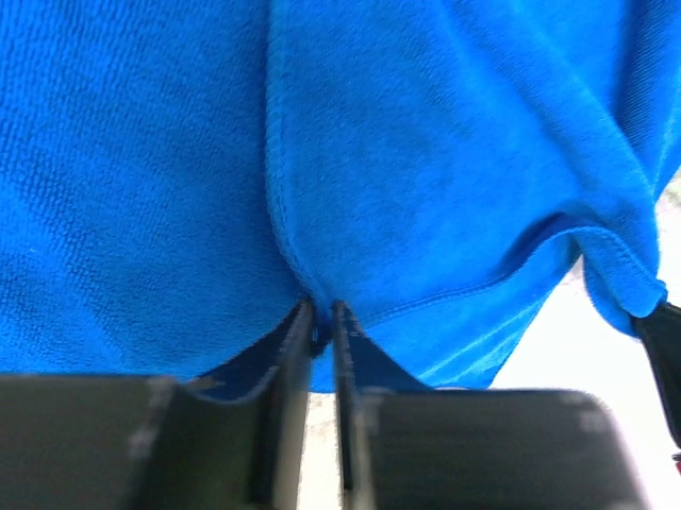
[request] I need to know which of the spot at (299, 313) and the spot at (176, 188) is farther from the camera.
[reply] I think the spot at (299, 313).
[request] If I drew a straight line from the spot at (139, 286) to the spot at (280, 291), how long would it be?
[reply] The distance is about 4.8 centimeters.
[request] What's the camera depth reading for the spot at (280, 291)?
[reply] The spot at (280, 291) sits about 15.4 centimeters away.
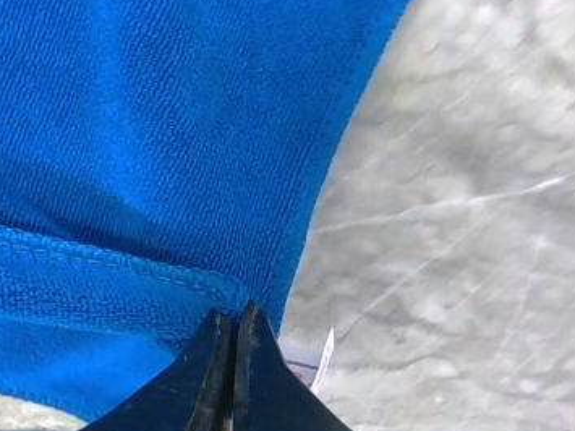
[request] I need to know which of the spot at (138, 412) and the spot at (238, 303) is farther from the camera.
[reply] I think the spot at (238, 303).
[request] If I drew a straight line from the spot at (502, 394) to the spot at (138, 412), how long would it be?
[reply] The distance is about 18.9 centimeters.
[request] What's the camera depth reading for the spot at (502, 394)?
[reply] The spot at (502, 394) sits about 23.9 centimeters away.
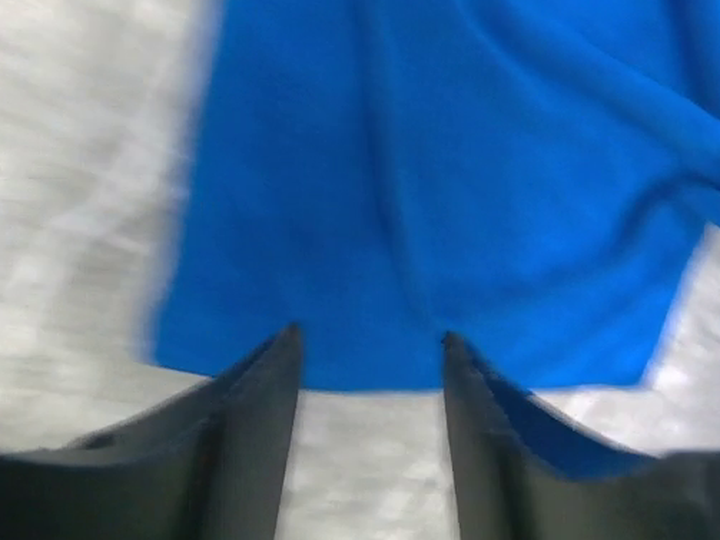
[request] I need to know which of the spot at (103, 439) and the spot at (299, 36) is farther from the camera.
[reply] I think the spot at (299, 36).
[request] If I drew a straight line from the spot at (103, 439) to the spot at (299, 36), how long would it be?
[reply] The distance is about 15.1 centimeters.
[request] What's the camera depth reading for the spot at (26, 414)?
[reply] The spot at (26, 414) sits about 20.1 centimeters away.
